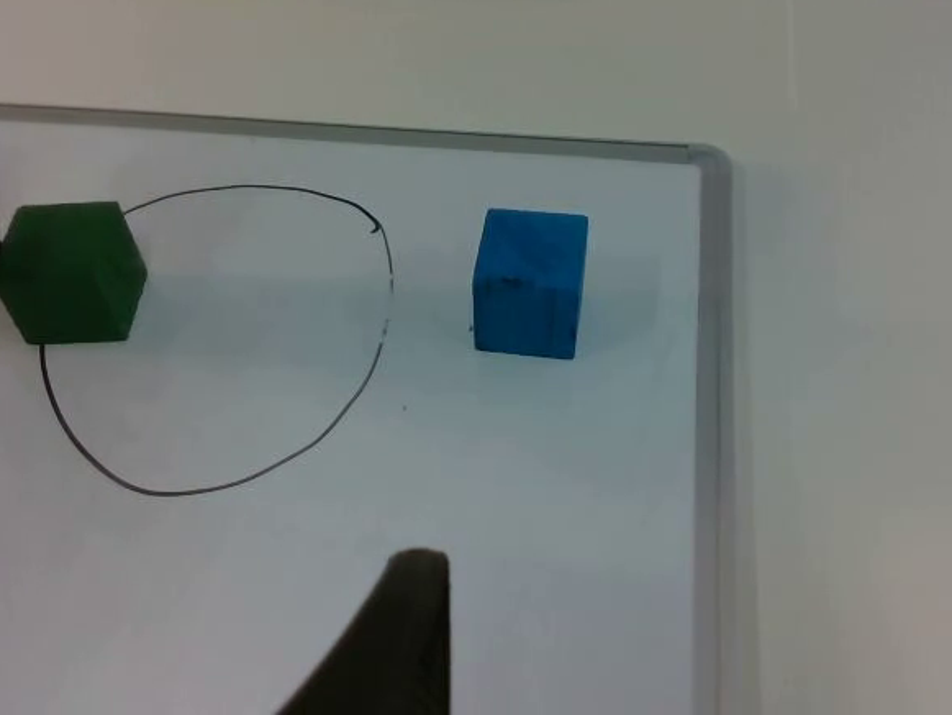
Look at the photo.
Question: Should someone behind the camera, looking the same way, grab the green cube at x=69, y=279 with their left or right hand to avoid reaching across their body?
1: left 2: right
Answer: 1

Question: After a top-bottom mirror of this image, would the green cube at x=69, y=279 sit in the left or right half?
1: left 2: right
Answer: 1

